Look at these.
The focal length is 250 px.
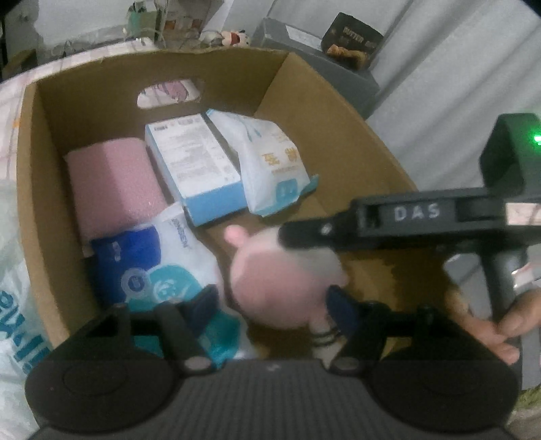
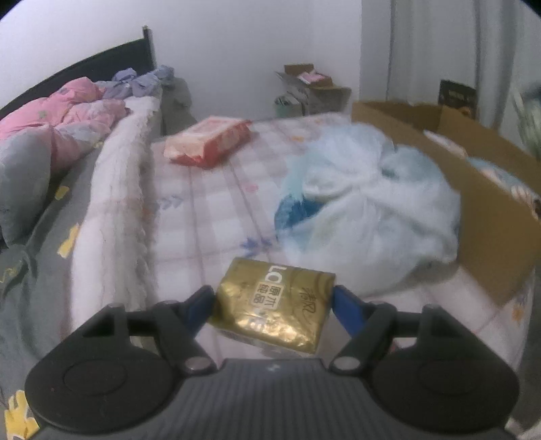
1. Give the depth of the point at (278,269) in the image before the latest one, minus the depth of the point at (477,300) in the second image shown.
-0.076 m
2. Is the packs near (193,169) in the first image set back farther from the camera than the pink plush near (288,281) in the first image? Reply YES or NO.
YES
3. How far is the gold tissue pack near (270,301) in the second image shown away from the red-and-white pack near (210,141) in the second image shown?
Around 0.395 m
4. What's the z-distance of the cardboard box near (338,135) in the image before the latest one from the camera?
Around 0.248 m
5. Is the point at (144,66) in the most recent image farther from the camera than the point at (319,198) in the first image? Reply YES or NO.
YES
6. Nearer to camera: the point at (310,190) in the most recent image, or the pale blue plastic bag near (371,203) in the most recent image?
The pale blue plastic bag near (371,203) in the most recent image
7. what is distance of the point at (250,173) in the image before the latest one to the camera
Around 0.217 m
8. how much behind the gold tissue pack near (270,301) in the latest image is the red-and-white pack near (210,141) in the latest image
Around 0.316 m
